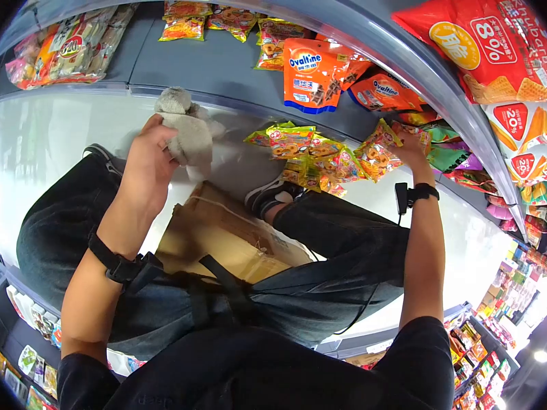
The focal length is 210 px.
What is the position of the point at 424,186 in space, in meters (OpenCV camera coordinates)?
(0.312, -0.038, 0.350)

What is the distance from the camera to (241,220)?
57.2cm

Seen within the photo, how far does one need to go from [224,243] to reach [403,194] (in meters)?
0.41

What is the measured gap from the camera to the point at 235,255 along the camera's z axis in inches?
17.93

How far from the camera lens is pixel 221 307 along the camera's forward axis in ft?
1.23

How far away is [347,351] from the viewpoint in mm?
1030

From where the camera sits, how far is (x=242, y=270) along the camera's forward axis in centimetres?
47.3

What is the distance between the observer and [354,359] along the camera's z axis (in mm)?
1013

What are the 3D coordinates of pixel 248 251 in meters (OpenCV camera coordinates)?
(-0.056, 0.105, 0.461)

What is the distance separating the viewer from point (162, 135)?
0.22 metres

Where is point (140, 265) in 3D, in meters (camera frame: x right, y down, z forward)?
(-0.180, 0.082, 0.233)

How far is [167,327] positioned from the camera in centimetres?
29.8

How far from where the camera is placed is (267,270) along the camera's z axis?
48.3cm
